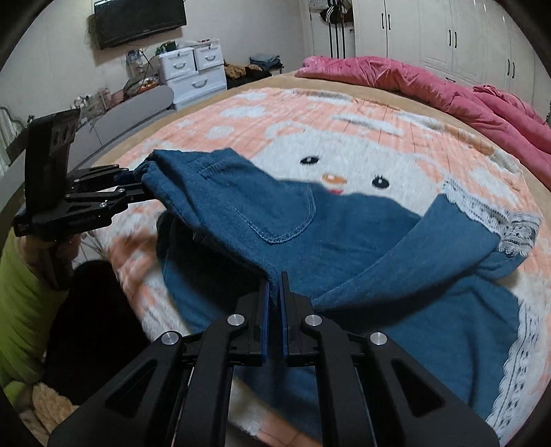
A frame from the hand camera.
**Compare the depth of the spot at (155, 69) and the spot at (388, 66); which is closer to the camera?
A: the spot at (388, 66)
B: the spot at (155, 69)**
A

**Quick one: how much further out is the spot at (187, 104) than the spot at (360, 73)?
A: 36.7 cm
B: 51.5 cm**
B

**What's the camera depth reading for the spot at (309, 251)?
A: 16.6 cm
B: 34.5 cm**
A

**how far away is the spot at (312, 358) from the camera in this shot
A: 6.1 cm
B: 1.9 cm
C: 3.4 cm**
A

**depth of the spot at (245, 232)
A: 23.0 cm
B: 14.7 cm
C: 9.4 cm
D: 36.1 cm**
B

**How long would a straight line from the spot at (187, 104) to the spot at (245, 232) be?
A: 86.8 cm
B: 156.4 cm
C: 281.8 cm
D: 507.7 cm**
B

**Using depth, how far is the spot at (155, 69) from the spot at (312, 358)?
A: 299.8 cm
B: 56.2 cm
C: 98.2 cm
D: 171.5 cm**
D

